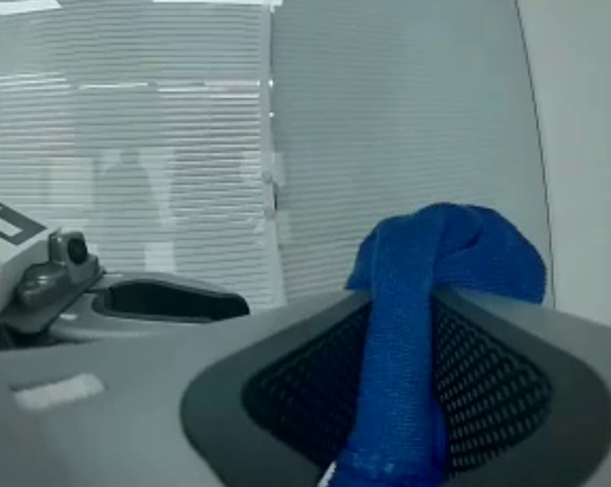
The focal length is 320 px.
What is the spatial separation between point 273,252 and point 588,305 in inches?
44.18

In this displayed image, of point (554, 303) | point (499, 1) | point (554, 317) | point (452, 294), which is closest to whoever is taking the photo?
point (554, 317)

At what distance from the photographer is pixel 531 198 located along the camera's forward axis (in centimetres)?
100.1

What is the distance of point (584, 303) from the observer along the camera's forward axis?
94.4cm

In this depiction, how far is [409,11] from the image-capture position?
0.86m

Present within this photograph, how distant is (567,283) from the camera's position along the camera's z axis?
3.329ft

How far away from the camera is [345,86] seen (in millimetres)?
911

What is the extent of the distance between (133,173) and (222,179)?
26.8 cm

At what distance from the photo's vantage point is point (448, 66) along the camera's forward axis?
0.90 m

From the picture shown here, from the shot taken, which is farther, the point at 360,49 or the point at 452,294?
the point at 360,49

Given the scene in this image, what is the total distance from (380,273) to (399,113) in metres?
0.96

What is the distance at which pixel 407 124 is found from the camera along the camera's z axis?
0.94 m

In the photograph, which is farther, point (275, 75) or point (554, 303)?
point (554, 303)

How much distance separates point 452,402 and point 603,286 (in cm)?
122.7

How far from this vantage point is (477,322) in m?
0.08

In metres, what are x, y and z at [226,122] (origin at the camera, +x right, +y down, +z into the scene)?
(-0.244, -0.338, 0.923)

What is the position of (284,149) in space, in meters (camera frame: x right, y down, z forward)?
(-0.071, -0.270, 0.948)

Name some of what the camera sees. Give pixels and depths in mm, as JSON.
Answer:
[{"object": "cloth", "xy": [411, 332], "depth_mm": 103}]
